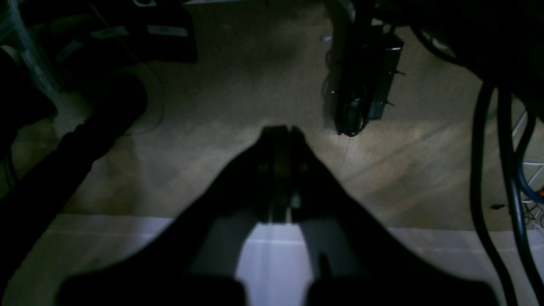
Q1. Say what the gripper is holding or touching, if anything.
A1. The gripper doesn't appear to be holding anything.

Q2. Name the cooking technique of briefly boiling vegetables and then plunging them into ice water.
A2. Blanching

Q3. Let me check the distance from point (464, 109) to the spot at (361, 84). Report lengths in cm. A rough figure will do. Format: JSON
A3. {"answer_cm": 34}

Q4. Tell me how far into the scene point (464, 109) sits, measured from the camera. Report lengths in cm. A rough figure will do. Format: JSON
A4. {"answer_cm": 64}

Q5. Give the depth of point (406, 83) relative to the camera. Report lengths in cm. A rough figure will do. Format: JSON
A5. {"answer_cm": 60}

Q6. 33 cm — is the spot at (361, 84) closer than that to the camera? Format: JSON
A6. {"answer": false}

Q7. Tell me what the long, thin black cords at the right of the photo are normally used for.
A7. Carrying power or signals

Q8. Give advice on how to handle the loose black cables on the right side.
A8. Lift them gently without yanking, so that nothing they connect to gets pulled loose.

